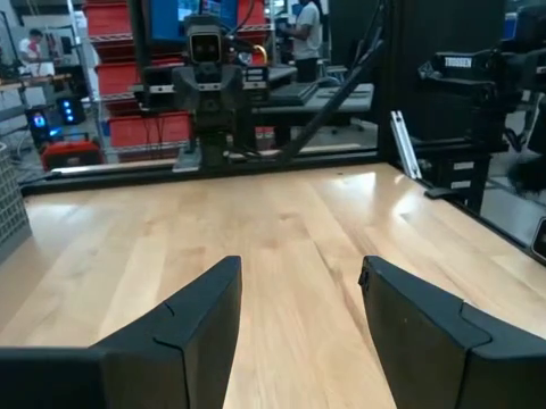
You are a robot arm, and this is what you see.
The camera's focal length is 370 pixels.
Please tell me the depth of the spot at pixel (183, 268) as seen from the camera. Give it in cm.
44 cm
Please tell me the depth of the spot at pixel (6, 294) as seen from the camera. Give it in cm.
40 cm
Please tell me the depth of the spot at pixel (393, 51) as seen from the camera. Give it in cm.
71 cm
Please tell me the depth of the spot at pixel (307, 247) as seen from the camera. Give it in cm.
47 cm
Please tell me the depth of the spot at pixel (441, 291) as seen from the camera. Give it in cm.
8 cm
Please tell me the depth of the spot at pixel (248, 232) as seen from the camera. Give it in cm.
51 cm
